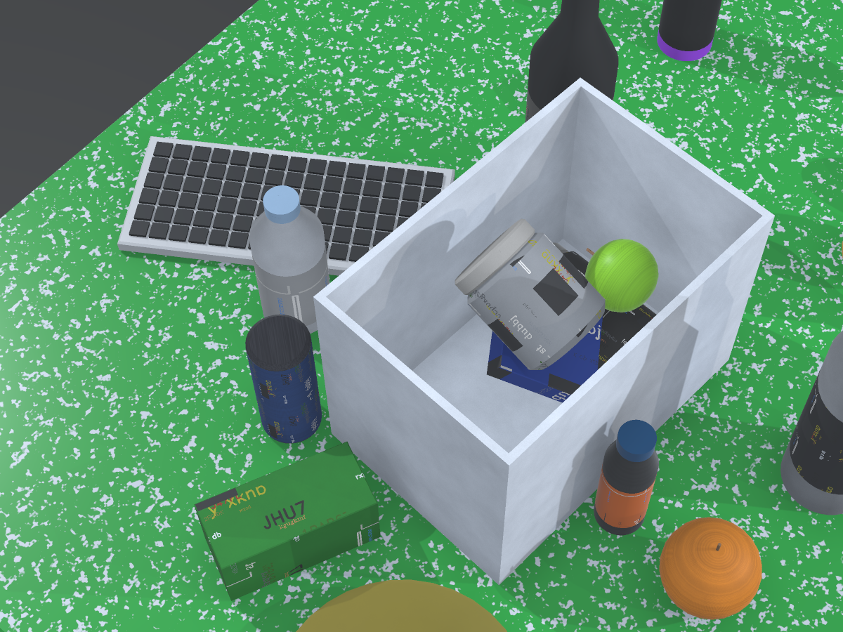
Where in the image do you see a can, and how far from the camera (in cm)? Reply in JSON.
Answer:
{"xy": [284, 378], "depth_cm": 120.1}

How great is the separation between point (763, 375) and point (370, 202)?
397 millimetres

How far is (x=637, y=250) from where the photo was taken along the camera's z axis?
1.229 meters

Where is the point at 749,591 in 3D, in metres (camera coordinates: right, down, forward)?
(0.256, 0.215, 1.168)

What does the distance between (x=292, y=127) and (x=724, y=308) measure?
0.497m

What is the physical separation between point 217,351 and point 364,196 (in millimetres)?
206

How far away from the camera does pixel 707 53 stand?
60.40 inches

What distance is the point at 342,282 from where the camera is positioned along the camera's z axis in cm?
112.6

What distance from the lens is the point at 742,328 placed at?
4.458ft

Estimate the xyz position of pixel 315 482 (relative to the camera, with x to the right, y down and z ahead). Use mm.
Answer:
(-85, 134, 1207)

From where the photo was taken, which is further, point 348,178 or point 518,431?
point 348,178

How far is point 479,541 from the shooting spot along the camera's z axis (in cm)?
119.5

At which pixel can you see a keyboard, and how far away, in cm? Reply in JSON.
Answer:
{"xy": [232, 185], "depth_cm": 143.0}

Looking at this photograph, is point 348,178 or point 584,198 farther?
point 348,178

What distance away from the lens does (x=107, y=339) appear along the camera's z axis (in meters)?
1.360

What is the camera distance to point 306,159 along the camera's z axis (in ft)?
4.744

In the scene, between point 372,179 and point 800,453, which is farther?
point 372,179

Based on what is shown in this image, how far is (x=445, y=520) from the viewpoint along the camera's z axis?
122.7cm

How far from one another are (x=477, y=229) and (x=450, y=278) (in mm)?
50
